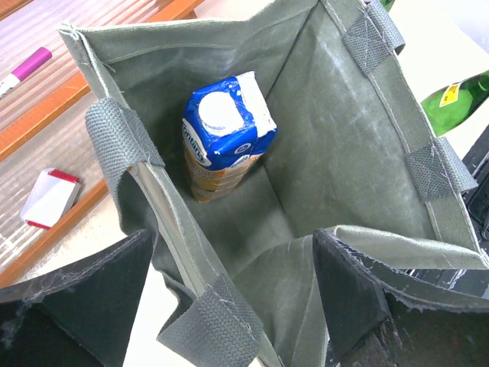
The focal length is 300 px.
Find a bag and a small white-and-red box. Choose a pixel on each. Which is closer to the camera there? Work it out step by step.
Bag: at (355, 166), depth ≈ 28.0 cm
Small white-and-red box: at (51, 198), depth ≈ 39.8 cm
Comparison: 28.0 < 39.8
Closer to the camera: bag
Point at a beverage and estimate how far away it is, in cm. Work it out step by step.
Pixel: (451, 105)
Edge pixels: (453, 84), (469, 116)
Size in pixels = √((469 − 453)² + (116 − 84)²) = 36 px
Actual size ≈ 5.6 cm
Depth = focal length × actual size / size in pixels = 300 × 5.6 / 36 = 46.7 cm
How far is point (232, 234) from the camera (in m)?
0.448
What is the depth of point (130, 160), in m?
0.148
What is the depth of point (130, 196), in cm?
16.9
